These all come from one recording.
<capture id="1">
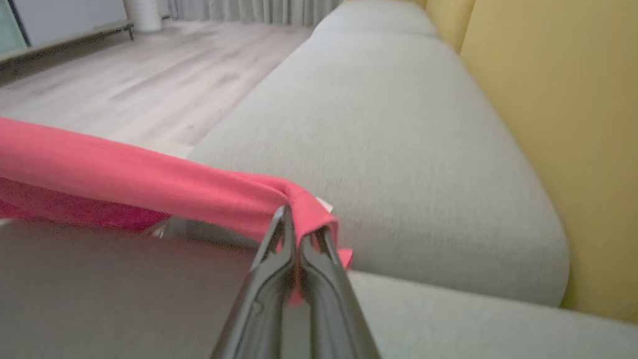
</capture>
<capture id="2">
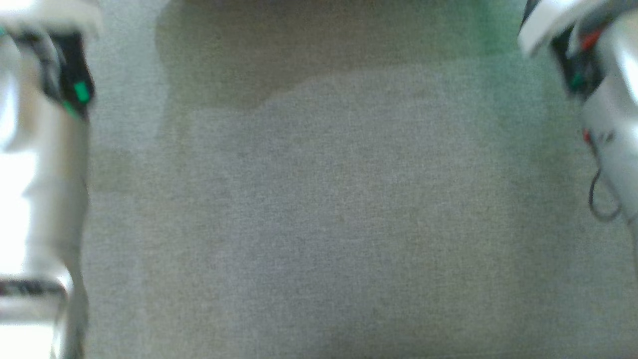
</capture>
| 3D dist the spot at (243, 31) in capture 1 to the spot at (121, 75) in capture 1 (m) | 1.42 |
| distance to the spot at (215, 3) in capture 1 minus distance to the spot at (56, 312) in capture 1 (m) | 2.98 |
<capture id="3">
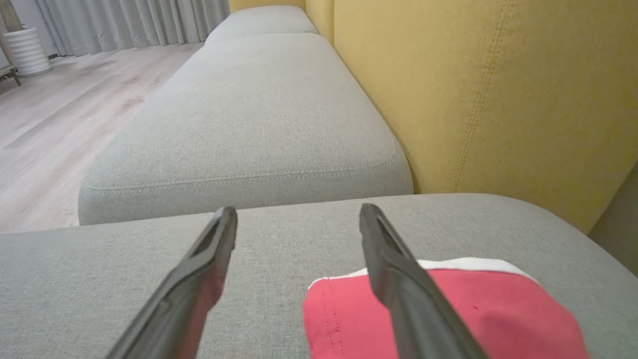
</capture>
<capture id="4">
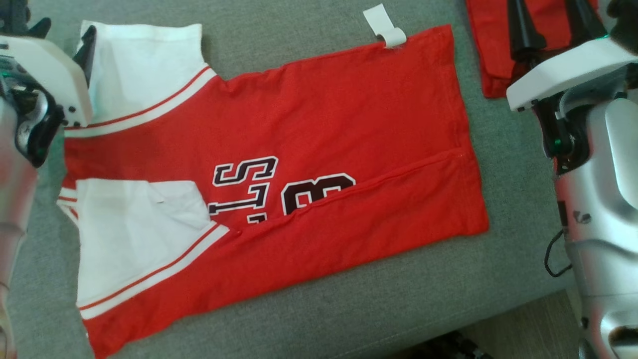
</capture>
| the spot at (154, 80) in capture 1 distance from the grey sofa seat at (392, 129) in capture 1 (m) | 1.67 |
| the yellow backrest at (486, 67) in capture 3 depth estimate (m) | 0.38 |
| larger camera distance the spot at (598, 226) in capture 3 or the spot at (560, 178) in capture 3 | spot at (598, 226) in capture 3 |
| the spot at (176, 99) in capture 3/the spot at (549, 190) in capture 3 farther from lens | spot at (176, 99) in capture 3 |
